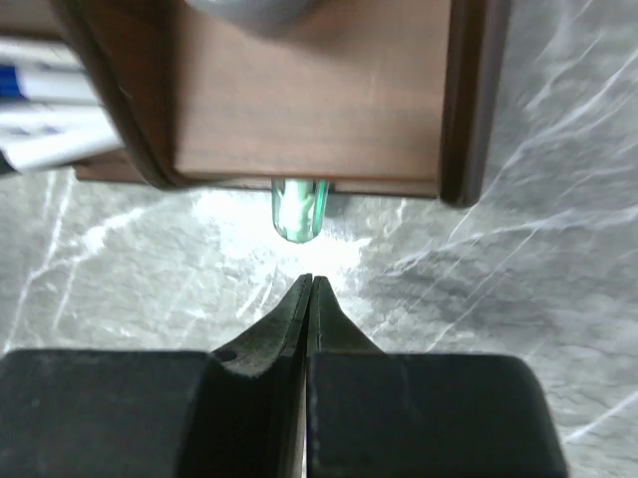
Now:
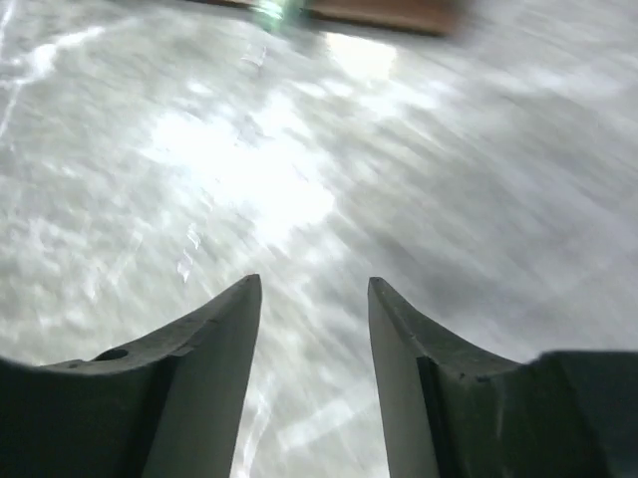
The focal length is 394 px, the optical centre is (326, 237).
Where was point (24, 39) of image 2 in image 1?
[78, 224]
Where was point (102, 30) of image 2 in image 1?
[142, 211]
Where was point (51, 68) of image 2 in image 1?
[102, 246]
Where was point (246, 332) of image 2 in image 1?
on the gripper
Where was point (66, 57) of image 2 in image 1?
[113, 236]
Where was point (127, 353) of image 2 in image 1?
on the gripper
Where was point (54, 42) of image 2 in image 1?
[102, 224]
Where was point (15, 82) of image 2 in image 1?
[73, 260]
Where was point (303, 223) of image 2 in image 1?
hidden
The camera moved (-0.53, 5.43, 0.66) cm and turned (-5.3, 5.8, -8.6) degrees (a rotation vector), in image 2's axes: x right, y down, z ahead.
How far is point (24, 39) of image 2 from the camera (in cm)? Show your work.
In image 1: (78, 224)
Lens distortion: small
Corrected for the turn = (78, 224) rotated by (5.3, -5.8, 8.6) degrees = (23, 142)
Shift in y = 142 - 39 = 103 px
Pixels from centre = 142 - 237 = -95 px
Depth = (focal length × move down - pixels from centre × move ahead) / shift = (394 × 5.43 - (-95) × 0.66) / 103 = (2139.42 - (-62.7)) / 103 = 2202.12 / 103 = 21.4 cm
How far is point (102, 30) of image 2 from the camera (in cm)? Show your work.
In image 1: (142, 211)
Lens distortion: small
Corrected for the turn = (142, 211) rotated by (5.3, -5.8, 8.6) degrees = (97, 139)
Shift in y = 139 - 30 = 109 px
Pixels from centre = 139 - 237 = -98 px
Depth = (focal length × move down - pixels from centre × move ahead) / shift = (394 × 5.43 - (-98) × 0.66) / 109 = (2139.42 - (-64.68)) / 109 = 2204.1 / 109 = 20.2 cm
